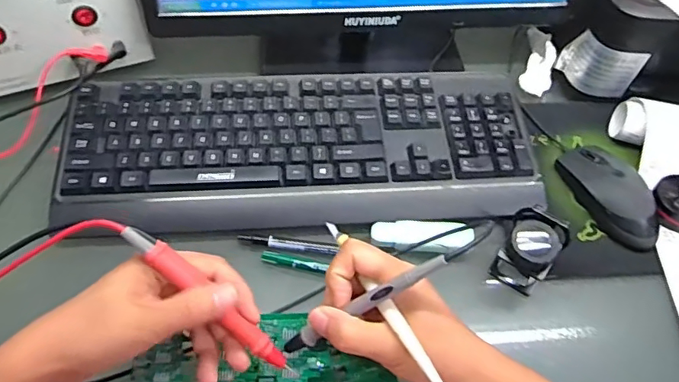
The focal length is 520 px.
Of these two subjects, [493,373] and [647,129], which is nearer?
[493,373]

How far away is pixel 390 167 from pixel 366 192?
0.035m

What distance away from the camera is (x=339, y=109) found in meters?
0.493

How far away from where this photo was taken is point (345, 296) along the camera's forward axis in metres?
0.329

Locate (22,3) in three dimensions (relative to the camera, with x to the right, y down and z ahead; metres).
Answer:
(-0.280, -0.165, 0.456)

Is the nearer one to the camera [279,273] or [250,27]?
[279,273]

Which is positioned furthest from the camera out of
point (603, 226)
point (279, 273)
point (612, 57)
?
point (612, 57)

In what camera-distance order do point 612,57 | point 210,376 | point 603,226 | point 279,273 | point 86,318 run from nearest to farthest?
point 86,318
point 210,376
point 279,273
point 603,226
point 612,57

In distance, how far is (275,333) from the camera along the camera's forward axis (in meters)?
0.363

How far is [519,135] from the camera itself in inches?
19.90

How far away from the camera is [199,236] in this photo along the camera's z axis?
442mm

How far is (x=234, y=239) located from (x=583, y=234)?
0.317 meters

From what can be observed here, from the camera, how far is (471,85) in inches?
20.59

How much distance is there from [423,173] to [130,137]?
266 millimetres

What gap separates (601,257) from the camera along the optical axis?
0.461 metres

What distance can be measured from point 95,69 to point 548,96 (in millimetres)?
489

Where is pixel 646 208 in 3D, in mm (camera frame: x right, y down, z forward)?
(275, 16, 463)

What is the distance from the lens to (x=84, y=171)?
446 millimetres

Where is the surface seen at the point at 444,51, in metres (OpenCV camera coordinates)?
(0.120, -0.159, 0.589)

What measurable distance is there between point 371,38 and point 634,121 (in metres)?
0.293

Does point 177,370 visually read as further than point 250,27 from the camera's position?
No

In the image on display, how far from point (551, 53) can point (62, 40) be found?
0.512 metres

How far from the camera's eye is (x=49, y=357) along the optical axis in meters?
0.281
